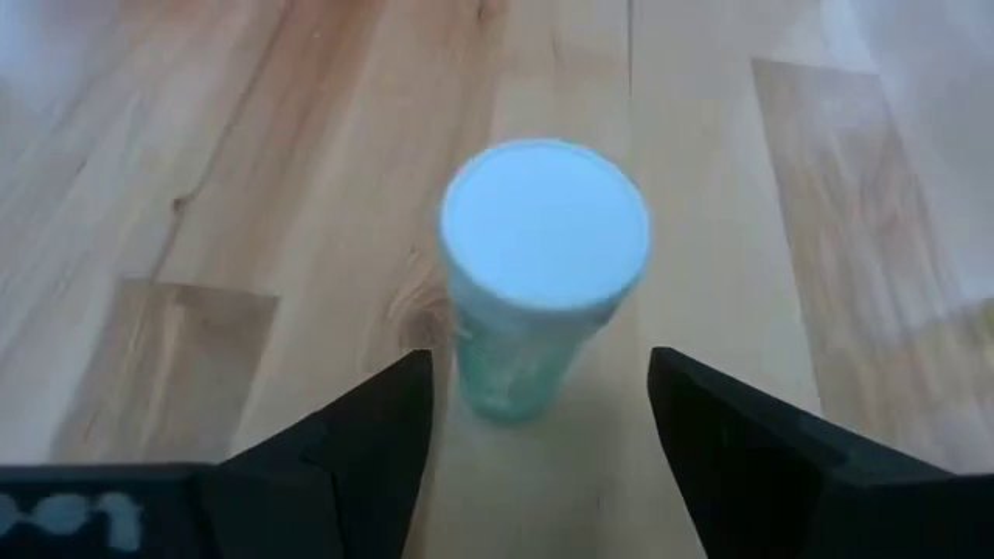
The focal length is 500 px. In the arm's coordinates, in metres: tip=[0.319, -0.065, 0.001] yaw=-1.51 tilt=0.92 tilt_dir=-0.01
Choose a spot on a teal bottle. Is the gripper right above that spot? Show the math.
Teal bottle: at (536, 288)
Spot straight below the gripper: (547, 373)
Gap right in the picture ≈ -0.012 m
Gap up in the picture ≈ -0.013 m, ignoring height (the point only appears above the landing spot because of the viewpoint)
Picture right, in the arm's axes = (cos(yaw), sin(yaw)) = (cos(-1.51), sin(-1.51)) = (0.061, -0.998)
Picture up, in the arm's axes = (-sin(yaw), cos(yaw)) = (0.998, 0.061)
Move = gap right * picture right + gap up * picture up = -0.012 * (0.061, -0.998) + (-0.013) * (0.998, 0.061) = (-0.014, 0.011) m
Goal = tip + move = (0.319, -0.065) + (-0.014, 0.011) = (0.305, -0.054) m
Distance to move = sqrt((-0.014)^2 + 0.011^2) = 0.018 m
Lined up (within 0.02 m)? 0.018 < 0.02, so yes
